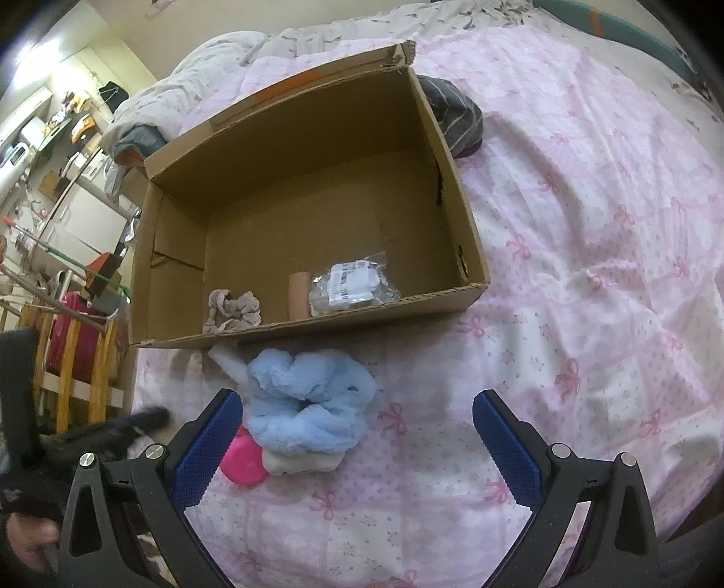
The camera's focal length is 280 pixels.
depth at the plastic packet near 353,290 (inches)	8
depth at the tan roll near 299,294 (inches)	10
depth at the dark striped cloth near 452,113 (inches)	9
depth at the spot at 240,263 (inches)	11
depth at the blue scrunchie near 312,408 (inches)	7
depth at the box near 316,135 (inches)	9
